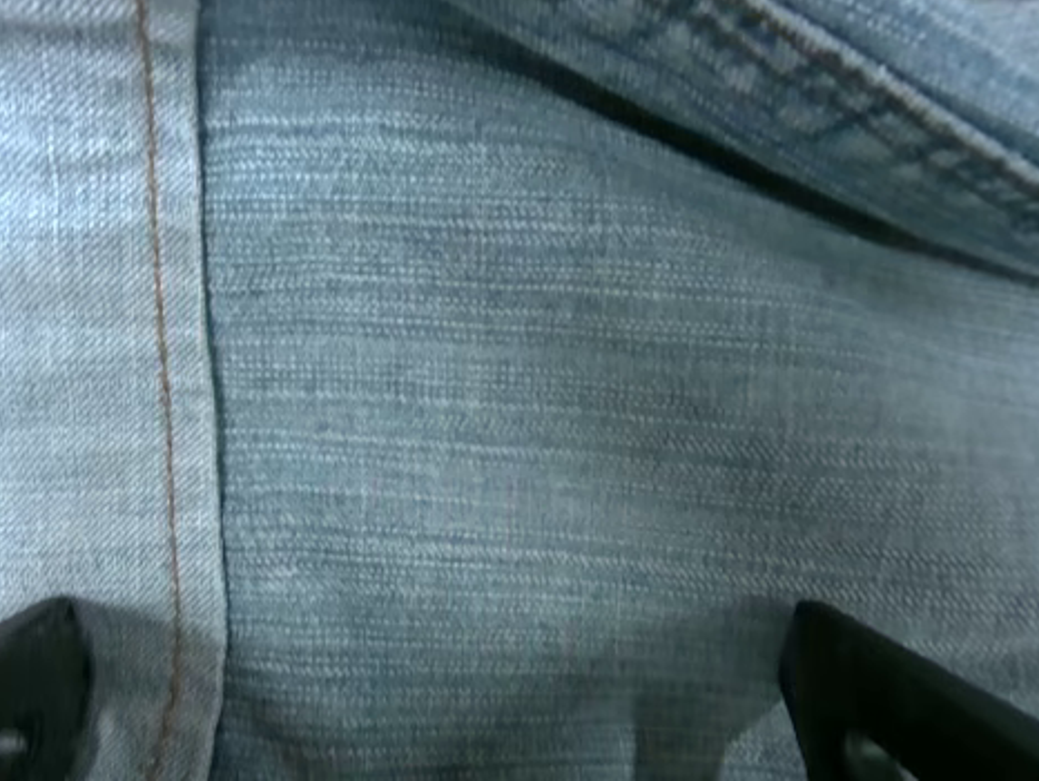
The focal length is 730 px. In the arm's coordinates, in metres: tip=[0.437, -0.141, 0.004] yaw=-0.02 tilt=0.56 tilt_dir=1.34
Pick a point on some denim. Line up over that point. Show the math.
Denim: at (511, 346)
Spot straight below the gripper: (424, 619)
Error right in the image ~ 0.013 m
Error up in the image ~ 0.040 m
Image right, in the arm's axes = (cos(yaw), sin(yaw)) = (cos(-0.02), sin(-0.02)) = (1.000, -0.020)
Image up, in the arm's axes = (-sin(yaw), cos(yaw)) = (0.020, 1.000)
Move = error right * image right + error up * image up = 0.013 * (1.000, -0.020) + 0.040 * (0.020, 1.000) = (0.014, 0.040) m
New position = tip + move = (0.437, -0.141) + (0.014, 0.040) = (0.451, -0.101) m
Distance to move = sqrt(0.014**2 + 0.040**2) = 0.042 m
Already lined up (within 0.02 m)? 0.042 >= 0.02, so no
